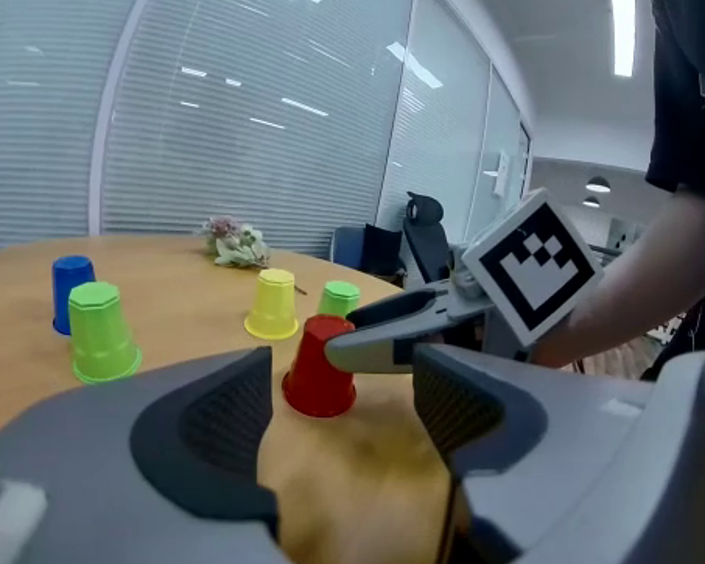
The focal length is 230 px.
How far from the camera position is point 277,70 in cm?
57.9

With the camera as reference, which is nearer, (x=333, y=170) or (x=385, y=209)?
(x=333, y=170)

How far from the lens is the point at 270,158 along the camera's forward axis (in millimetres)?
708

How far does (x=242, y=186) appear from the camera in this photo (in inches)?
27.26

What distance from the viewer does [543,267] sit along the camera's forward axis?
0.104 metres

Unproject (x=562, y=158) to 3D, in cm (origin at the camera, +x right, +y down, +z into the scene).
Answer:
(325.0, -173.6, 252.2)

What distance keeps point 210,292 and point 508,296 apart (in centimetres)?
41.4

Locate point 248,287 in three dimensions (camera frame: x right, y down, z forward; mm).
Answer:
(-195, 14, 424)

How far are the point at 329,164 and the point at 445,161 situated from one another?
91.6 cm

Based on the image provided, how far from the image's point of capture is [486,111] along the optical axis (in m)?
1.498

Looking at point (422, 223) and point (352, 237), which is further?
point (422, 223)

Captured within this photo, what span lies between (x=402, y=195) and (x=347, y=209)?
36.8 centimetres

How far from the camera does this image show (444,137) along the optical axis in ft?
4.091

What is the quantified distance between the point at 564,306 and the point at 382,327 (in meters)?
0.111

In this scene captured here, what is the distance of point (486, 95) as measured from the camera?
1431 mm

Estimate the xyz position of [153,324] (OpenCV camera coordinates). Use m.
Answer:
(-0.252, 0.065, 0.252)

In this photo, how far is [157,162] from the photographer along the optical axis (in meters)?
0.508

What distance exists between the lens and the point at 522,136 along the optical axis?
2.440 meters

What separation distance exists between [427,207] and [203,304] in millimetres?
1078

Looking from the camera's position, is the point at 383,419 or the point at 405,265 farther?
the point at 405,265

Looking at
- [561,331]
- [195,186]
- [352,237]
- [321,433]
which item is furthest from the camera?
[352,237]

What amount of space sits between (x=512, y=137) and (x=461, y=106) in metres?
1.417

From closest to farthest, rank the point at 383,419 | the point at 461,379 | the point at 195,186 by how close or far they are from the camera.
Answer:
the point at 461,379 → the point at 383,419 → the point at 195,186
